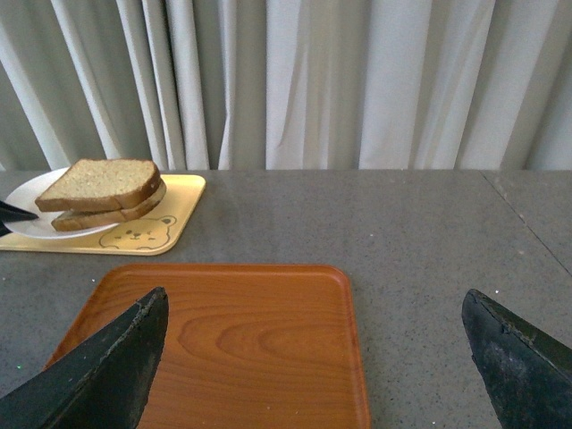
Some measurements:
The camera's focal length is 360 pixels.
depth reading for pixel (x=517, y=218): 55.4 centimetres
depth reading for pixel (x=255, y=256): 48.7 centimetres
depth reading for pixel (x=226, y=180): 67.0 centimetres
